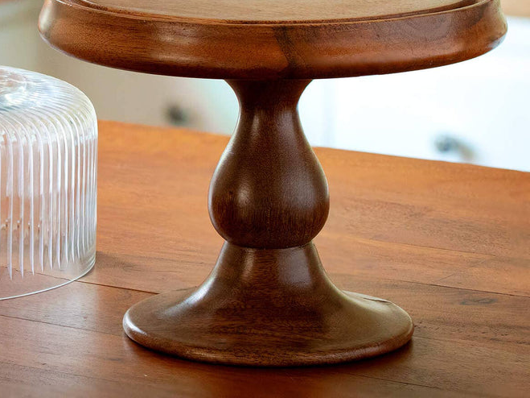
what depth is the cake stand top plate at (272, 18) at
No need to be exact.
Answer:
145 cm
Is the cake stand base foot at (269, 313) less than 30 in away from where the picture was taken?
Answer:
no
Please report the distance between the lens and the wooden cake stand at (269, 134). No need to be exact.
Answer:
154 cm
